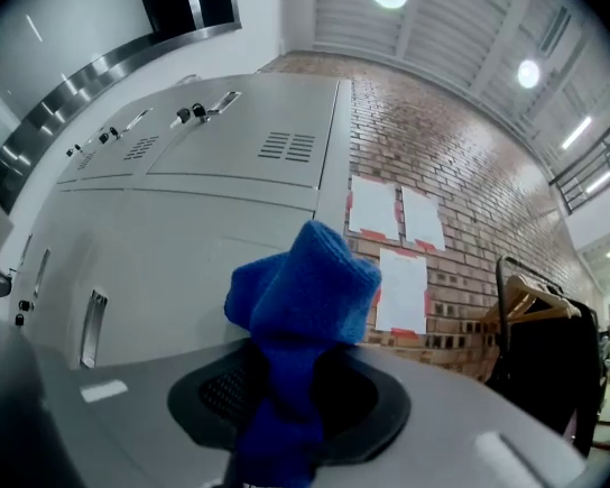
The spot at (209, 339) or the spot at (326, 174): which one is nearer the camera? Format: JSON
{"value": "spot at (209, 339)"}
Check whether the spot at (379, 373) lies at a greater depth than the spot at (193, 201). Format: JSON
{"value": false}
Tell me whether the spot at (208, 209) is closer to the camera than the spot at (191, 162). Format: JSON
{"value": true}
